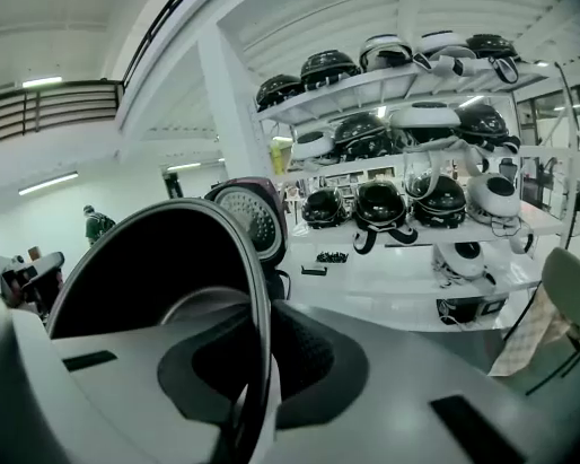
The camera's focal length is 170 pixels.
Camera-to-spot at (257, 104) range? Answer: Around 89.4 cm
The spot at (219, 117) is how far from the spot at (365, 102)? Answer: Around 108.1 cm
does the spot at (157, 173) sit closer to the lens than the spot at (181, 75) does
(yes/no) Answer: No
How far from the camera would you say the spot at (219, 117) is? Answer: Around 91.3 cm
